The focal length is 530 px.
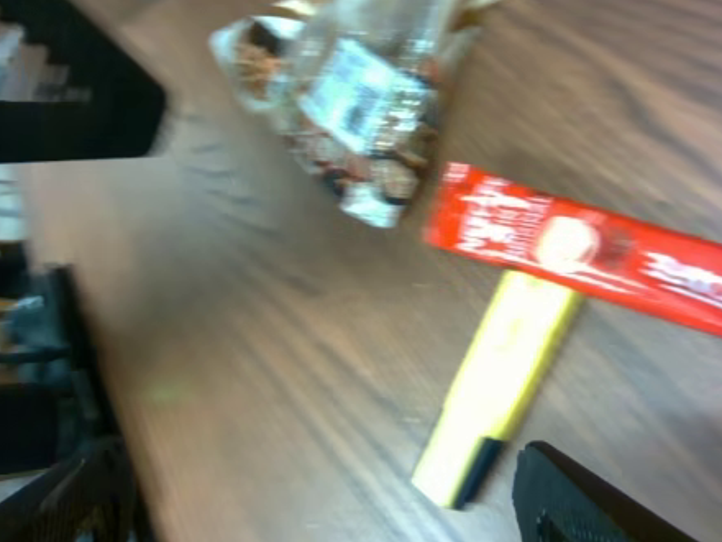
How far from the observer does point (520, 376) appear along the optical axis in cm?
19.7

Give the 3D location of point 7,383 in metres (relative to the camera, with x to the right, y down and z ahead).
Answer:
(-0.244, 0.078, 0.350)

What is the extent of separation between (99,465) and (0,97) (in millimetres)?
69

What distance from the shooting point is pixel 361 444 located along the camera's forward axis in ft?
0.825

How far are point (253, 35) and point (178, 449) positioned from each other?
25.8 centimetres

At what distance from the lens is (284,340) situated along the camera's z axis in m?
0.291

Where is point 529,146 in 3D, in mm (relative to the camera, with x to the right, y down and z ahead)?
(68, -50, 220)

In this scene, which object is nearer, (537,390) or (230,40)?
(537,390)

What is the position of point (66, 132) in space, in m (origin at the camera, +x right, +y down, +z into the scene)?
(-0.059, -0.028, 0.102)

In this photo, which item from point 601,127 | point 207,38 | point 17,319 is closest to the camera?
point 601,127

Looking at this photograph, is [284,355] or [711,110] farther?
[284,355]

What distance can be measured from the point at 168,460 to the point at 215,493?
5.3 cm

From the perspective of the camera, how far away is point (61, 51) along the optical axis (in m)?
0.098

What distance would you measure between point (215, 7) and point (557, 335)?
33.1 cm

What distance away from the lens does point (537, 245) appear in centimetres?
18.7

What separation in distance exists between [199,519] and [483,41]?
30.6cm

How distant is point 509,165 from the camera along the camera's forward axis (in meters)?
0.224

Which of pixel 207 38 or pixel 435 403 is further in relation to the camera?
pixel 207 38

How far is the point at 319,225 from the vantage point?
0.286 m

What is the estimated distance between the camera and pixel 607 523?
6.6 cm

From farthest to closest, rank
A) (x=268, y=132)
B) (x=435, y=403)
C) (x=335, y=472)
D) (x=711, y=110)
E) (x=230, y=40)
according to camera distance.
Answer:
(x=268, y=132), (x=230, y=40), (x=335, y=472), (x=435, y=403), (x=711, y=110)

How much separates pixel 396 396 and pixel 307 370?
0.056 metres

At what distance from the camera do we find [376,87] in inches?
9.11
